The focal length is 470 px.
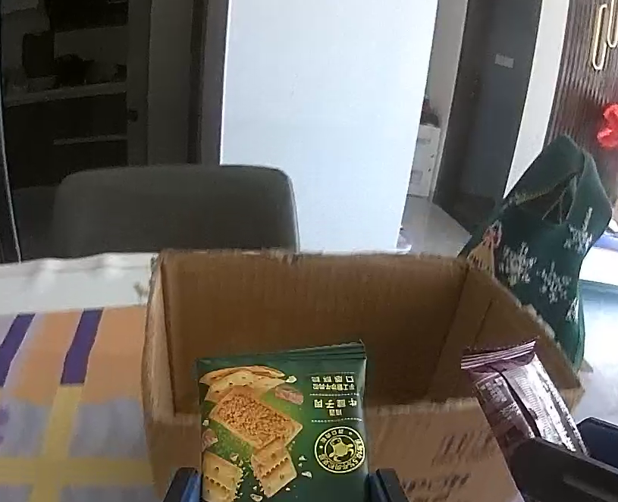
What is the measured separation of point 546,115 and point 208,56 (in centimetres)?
192.7

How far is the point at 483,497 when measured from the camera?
250 mm

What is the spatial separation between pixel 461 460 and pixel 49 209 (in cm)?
310.6

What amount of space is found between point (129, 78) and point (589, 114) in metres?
2.33

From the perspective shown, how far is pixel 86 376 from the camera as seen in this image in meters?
0.40

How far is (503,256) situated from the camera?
40.0 cm

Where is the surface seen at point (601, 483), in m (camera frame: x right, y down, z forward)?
(0.086, 0.060, 0.102)

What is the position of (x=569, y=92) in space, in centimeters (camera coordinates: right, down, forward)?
(141.6, -95.7, 220.7)

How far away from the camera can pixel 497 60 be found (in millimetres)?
3040

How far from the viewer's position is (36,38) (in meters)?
2.90

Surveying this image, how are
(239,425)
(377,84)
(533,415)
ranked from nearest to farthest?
(239,425) < (533,415) < (377,84)

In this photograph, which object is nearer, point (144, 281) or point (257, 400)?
point (257, 400)

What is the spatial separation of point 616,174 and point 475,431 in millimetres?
2801

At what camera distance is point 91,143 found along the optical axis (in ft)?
9.95

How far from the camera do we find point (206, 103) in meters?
1.28

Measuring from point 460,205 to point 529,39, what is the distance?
141.8 cm

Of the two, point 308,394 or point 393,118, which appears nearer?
point 308,394

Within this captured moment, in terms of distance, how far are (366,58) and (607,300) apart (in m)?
2.18

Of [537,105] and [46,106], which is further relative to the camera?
[46,106]

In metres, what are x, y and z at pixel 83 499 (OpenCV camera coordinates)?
(-0.164, 0.171, 0.271)

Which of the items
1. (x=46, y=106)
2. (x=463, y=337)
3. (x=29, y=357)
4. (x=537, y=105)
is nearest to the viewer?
(x=463, y=337)

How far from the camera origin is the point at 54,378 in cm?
38.7

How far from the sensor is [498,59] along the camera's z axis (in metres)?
3.02
